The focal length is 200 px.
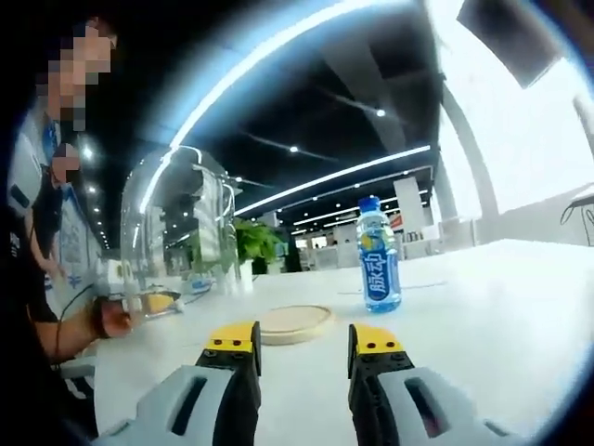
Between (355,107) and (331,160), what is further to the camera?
(331,160)

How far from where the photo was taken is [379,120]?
2905 mm

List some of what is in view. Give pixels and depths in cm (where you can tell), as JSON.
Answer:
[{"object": "clear glass dome cover", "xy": [181, 232]}, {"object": "potted plant", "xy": [255, 243], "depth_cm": 68.4}, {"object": "blue Mizone bottle", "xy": [379, 260], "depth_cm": 31.4}, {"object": "white table", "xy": [501, 316]}]

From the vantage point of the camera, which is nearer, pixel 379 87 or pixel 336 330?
pixel 336 330

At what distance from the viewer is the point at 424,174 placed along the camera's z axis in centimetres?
491.1

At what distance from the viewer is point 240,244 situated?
666mm

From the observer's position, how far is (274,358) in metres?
0.206

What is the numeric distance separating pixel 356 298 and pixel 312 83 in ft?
8.799

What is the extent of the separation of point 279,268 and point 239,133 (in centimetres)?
286.0

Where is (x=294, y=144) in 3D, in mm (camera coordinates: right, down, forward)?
(-194, -1541, 3357)

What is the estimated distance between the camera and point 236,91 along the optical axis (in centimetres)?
198.3

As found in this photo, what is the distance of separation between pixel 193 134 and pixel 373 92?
284.3 cm

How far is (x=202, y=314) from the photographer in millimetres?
428

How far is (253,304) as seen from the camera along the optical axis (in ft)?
1.759

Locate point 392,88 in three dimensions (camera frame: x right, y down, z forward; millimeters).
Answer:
(1307, -2114, 2195)

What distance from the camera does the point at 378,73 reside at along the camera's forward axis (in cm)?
194.0

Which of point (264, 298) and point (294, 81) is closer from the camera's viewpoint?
point (264, 298)

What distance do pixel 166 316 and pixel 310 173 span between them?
4.268 m
